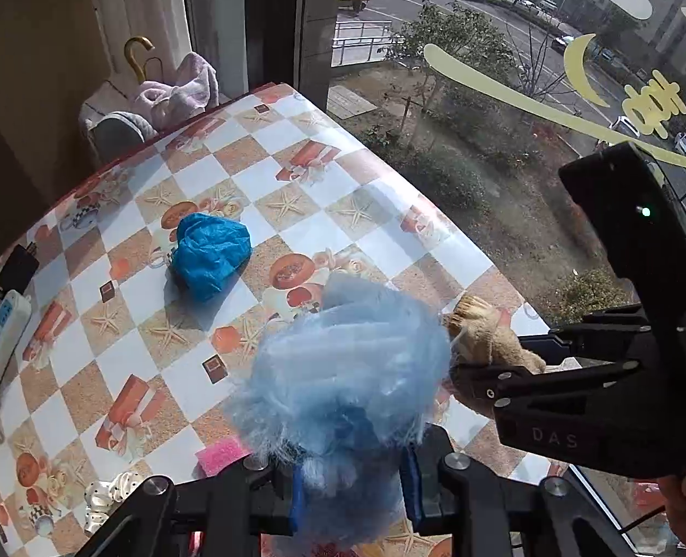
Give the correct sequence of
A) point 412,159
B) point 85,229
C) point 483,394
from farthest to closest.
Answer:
point 412,159
point 85,229
point 483,394

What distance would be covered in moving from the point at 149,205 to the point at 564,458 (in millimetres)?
493

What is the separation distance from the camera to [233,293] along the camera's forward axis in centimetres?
35.0

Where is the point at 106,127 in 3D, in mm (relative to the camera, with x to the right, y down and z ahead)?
(-441, -295, 467)

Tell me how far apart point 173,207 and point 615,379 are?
47.0cm

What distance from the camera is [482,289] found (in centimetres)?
38.3

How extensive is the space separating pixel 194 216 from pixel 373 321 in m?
0.306

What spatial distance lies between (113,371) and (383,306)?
0.339 m

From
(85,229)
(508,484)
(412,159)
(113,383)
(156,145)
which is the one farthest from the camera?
(412,159)

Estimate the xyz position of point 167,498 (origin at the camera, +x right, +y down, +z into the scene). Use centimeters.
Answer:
(-4.2, 5.0, 5.8)

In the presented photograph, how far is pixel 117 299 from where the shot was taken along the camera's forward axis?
13.05 inches

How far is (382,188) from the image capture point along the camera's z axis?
0.444 meters

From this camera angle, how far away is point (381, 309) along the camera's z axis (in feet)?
0.302

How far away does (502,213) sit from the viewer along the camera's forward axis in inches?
54.81

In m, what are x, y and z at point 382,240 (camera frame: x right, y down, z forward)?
(0.048, -0.046, 0.402)

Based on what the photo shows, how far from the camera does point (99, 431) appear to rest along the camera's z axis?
258 mm

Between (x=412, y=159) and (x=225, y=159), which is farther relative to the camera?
(x=412, y=159)

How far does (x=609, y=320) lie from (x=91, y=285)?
506 millimetres

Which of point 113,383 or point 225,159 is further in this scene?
point 225,159

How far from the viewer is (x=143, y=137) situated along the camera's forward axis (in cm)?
54.2

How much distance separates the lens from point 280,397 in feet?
0.228

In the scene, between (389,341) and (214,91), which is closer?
(389,341)

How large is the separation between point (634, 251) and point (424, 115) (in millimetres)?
1904
